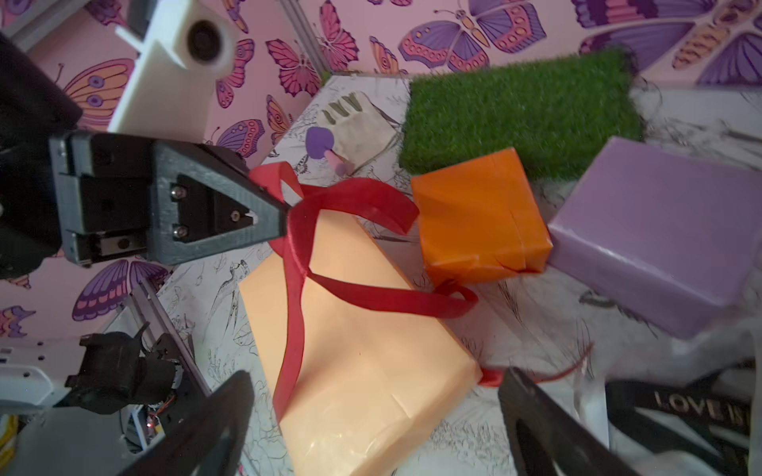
I need to know which of the lilac box near (655, 229) and the orange box near (485, 238) is closer to the gripper fingertips. Answer in JSON.
Answer:
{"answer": "orange box"}
